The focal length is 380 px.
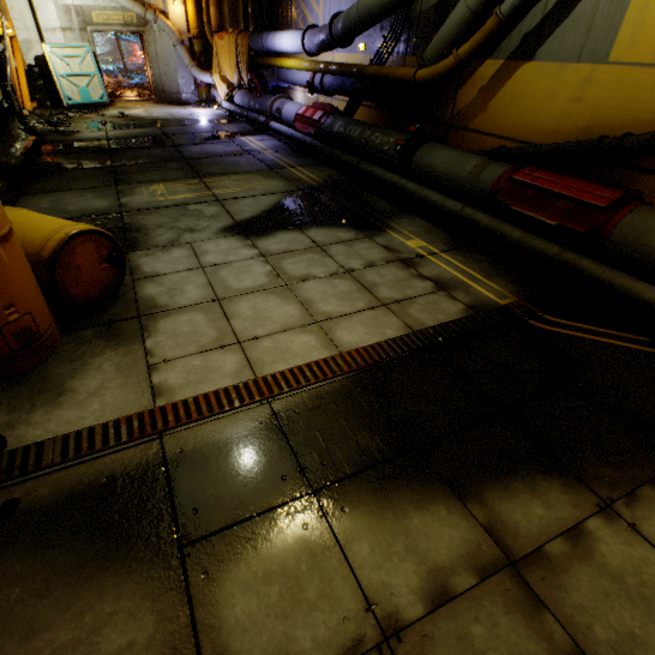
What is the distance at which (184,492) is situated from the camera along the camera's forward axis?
7.17 feet

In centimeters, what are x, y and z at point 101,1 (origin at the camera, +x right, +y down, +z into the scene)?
(-825, -1185, 1324)

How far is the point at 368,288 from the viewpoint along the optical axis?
13.6ft

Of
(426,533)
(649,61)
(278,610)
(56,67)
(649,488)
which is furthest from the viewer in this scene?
(56,67)

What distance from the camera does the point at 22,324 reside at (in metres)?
2.70

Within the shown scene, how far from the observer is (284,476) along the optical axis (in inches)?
90.8

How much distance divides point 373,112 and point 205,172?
4437 mm

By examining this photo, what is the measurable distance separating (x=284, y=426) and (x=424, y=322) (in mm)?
1760

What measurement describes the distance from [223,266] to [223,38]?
1413 cm

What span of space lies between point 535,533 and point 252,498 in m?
1.54

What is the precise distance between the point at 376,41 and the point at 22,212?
27.5 ft

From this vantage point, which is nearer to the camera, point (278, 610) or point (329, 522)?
point (278, 610)

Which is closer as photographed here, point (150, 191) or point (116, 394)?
point (116, 394)

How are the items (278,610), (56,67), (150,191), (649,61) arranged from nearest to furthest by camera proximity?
(278,610)
(649,61)
(150,191)
(56,67)

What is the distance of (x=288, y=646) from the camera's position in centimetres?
167

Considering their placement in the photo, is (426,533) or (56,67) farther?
(56,67)

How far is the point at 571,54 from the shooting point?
208 inches

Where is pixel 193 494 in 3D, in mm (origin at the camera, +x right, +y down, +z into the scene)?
(-773, 957, 2176)

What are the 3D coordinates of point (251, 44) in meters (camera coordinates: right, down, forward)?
(-2.44, -8.96, 11.85)

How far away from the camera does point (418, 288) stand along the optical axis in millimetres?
4178

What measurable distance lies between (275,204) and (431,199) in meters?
2.43

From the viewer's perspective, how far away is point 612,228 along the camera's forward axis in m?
4.22

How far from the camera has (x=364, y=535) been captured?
2067 millimetres
